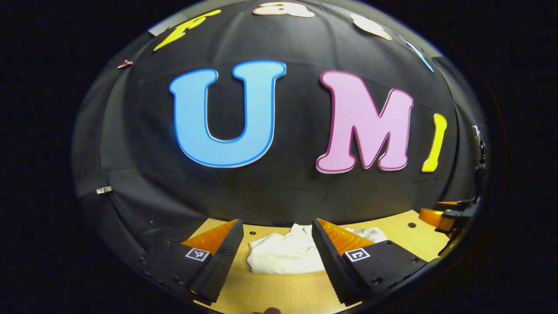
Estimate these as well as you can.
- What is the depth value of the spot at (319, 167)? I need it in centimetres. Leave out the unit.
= 34.8
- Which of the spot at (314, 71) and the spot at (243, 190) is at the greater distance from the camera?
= spot at (243, 190)
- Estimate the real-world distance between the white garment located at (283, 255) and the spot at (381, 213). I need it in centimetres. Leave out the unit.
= 45.4
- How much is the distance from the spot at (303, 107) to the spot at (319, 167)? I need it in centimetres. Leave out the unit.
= 17.3
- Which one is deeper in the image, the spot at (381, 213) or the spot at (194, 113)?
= spot at (381, 213)
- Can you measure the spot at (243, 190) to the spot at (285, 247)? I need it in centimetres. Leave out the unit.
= 26.1
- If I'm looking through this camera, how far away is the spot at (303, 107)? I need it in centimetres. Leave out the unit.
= 29.8
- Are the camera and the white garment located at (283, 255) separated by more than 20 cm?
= Yes.
